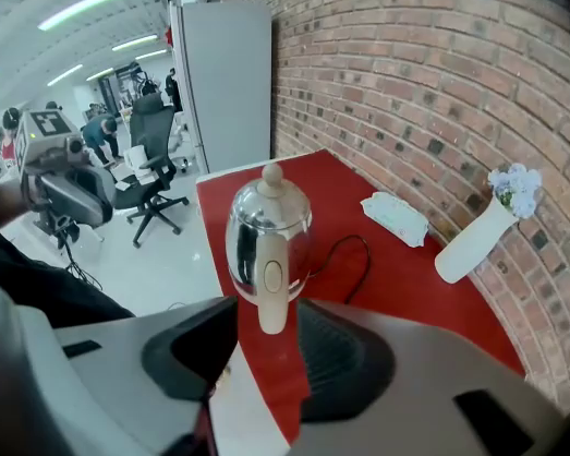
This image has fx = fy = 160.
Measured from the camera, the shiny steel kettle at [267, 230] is 17.9 centimetres away.
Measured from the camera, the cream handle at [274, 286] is 14.9 centimetres away.
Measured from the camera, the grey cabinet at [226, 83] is 70.4 centimetres away.
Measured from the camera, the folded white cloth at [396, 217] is 42.2 centimetres away.
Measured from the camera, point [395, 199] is 44.9 centimetres away.
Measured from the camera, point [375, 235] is 43.1 centimetres away.
